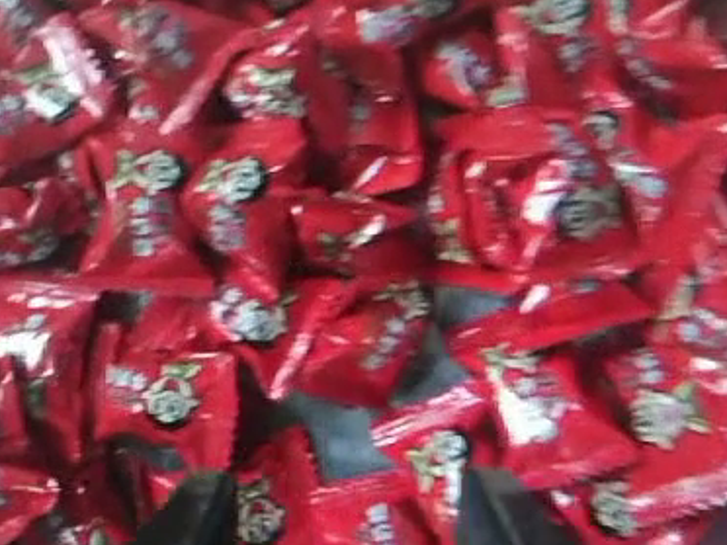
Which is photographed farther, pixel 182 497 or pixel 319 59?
pixel 319 59

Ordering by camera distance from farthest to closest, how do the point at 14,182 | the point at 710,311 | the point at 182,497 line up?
1. the point at 14,182
2. the point at 710,311
3. the point at 182,497

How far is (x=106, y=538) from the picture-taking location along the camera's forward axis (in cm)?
21.8

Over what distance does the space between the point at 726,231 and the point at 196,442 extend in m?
0.122

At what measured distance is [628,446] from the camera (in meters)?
0.195

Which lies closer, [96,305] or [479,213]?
[479,213]

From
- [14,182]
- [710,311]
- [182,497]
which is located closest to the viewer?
[182,497]

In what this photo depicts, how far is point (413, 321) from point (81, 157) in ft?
0.283

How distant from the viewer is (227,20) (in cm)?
21.4

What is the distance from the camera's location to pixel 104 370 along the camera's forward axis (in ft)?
0.729

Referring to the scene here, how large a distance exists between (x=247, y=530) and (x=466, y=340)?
0.066 m

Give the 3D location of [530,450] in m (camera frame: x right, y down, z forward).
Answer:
(0.035, 0.037, 0.201)

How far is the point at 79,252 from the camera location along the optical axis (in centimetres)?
22.9

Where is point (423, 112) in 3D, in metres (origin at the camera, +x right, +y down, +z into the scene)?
(0.013, -0.036, 0.218)

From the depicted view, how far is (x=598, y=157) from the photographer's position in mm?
195

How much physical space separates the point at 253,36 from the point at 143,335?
7.3 cm

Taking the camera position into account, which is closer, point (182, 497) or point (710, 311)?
point (182, 497)

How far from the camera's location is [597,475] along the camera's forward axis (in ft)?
0.657

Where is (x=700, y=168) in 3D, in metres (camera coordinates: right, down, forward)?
(0.067, -0.021, 0.195)

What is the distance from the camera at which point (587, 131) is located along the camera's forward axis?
7.79 inches

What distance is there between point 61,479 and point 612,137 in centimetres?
14.4

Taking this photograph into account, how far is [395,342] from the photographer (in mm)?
212

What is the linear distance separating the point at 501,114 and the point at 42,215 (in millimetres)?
106
